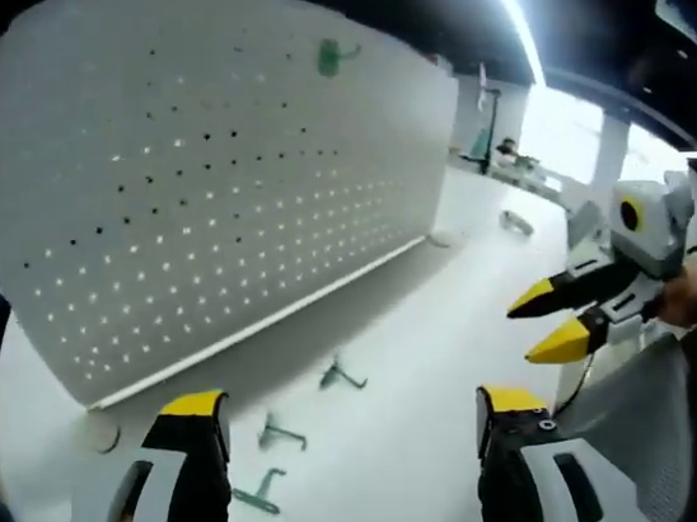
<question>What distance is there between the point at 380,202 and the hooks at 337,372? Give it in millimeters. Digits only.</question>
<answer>260</answer>
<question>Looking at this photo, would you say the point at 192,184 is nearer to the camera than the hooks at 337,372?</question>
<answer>Yes</answer>
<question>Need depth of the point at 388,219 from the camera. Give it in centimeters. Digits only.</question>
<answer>45.2</answer>
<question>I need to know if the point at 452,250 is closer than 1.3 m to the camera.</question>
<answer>Yes</answer>
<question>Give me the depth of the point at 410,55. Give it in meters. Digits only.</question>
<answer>0.310</answer>
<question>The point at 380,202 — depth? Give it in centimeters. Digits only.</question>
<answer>41.3</answer>
